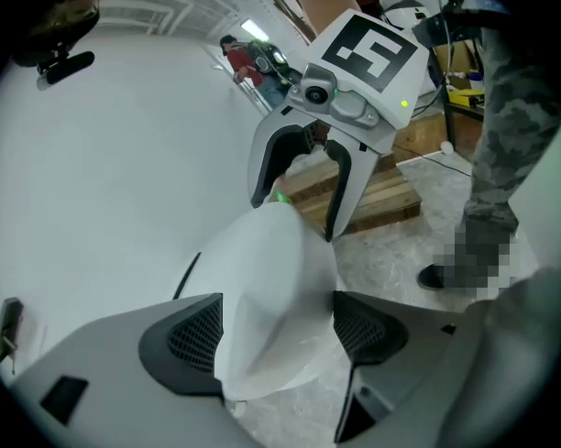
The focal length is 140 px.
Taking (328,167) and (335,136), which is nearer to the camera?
(335,136)

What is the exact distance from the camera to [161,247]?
52.2cm

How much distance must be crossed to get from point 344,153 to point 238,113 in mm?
1695

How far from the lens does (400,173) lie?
65.9cm

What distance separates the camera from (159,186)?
560 millimetres

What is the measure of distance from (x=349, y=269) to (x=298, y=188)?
0.71 metres

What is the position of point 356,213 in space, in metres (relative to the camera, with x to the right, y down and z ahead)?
(0.415, -0.055, 0.706)

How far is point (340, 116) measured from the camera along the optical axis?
0.11 m

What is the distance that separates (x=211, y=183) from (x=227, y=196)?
141 mm

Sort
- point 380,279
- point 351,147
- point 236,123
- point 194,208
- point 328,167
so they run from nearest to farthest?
1. point 351,147
2. point 380,279
3. point 194,208
4. point 328,167
5. point 236,123

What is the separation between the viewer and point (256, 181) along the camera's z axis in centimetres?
14.3

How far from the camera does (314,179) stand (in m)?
1.03

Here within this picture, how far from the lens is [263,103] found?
5.745ft

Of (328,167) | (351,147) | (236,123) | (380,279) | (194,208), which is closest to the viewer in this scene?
(351,147)

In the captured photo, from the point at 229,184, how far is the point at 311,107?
0.94m

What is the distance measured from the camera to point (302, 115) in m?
0.12

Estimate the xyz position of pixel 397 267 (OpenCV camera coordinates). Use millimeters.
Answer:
(525, 194, 501)

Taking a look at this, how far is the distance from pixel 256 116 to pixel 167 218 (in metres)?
1.69

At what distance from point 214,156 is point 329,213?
1.04 meters

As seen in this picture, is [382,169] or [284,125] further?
[382,169]

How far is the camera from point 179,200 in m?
0.64

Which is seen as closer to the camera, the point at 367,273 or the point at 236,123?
the point at 367,273

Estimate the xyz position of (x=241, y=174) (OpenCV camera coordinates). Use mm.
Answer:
(-318, -405, 1074)
